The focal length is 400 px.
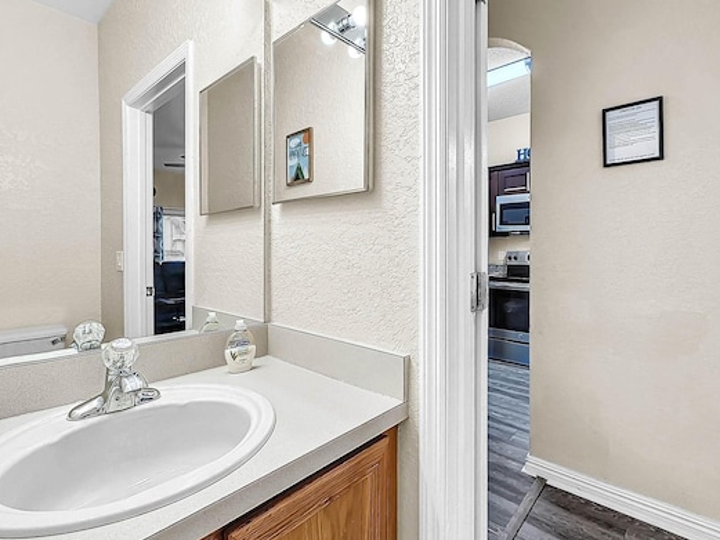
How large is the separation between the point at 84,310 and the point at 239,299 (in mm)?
415

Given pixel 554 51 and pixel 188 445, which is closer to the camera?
pixel 188 445

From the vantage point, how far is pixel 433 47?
2.77 ft

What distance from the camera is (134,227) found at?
3.46ft

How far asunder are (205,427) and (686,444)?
5.70ft

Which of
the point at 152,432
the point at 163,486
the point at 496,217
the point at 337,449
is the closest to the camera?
the point at 163,486

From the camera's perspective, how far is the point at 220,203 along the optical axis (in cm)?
126

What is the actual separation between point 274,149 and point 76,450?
92 cm

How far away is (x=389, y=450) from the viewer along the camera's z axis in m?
0.91

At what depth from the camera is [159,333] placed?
3.57 feet

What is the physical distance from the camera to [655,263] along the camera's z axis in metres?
1.54

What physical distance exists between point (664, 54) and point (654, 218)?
65 cm

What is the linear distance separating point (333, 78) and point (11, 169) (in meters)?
0.76

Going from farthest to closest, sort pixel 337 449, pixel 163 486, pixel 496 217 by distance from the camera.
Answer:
pixel 496 217, pixel 337 449, pixel 163 486

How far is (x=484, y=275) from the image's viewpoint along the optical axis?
0.96m

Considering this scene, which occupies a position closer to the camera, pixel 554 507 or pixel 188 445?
pixel 188 445

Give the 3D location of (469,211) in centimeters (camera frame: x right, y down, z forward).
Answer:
(26, -14, 91)

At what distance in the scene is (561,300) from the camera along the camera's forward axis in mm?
1822

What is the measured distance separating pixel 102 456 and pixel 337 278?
628 millimetres

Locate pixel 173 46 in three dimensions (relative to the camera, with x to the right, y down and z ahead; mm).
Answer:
(-530, -639, 1116)

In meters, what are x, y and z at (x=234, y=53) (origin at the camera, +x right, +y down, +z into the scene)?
(-0.40, -0.69, 1.24)

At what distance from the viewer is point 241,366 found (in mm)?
1129

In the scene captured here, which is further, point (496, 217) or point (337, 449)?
point (496, 217)
